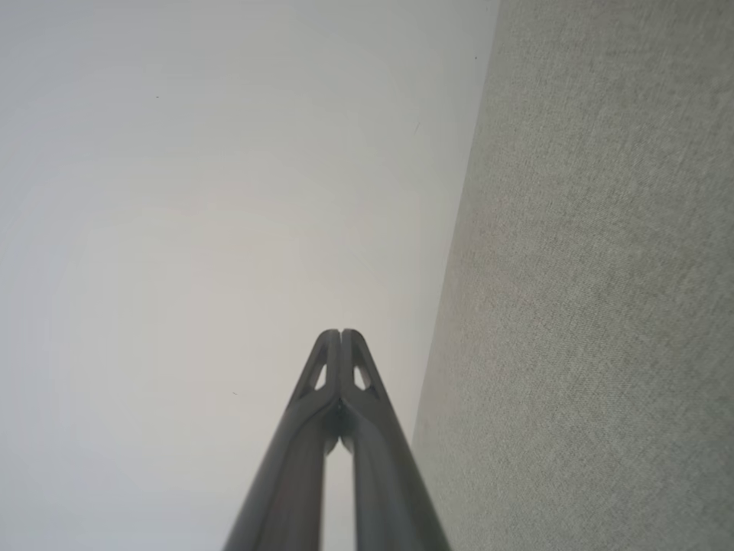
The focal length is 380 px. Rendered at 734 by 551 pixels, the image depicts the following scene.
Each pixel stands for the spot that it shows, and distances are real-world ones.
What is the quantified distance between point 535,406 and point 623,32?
7.55 inches

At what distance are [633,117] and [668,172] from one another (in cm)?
3.1

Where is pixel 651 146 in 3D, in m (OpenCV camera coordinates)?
(0.110, -0.050, 0.151)

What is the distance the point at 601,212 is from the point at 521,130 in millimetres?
98

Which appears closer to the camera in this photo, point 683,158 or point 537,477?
point 683,158

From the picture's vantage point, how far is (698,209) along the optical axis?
0.133 metres

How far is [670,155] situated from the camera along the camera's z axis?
14.3cm

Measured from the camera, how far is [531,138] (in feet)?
0.779

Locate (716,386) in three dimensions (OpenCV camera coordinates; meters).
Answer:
(0.114, 0.036, 0.127)

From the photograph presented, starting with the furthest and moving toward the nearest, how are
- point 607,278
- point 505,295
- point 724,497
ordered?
point 505,295
point 607,278
point 724,497

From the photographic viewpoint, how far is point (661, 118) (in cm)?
14.6

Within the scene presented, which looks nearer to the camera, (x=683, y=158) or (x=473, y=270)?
(x=683, y=158)

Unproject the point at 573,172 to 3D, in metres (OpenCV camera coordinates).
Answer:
(0.103, -0.052, 0.196)

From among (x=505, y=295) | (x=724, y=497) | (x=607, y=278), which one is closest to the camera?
(x=724, y=497)

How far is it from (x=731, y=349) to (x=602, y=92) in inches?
4.69

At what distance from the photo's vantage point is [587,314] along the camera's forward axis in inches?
7.26

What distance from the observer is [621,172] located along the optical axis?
16.5 centimetres

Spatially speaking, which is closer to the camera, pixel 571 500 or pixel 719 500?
pixel 719 500

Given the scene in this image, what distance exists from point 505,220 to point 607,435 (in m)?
0.145

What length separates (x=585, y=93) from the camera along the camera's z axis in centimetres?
18.8

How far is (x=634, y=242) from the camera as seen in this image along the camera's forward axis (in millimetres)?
159

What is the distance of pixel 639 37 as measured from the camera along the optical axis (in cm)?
15.5

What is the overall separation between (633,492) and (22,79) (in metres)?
0.640
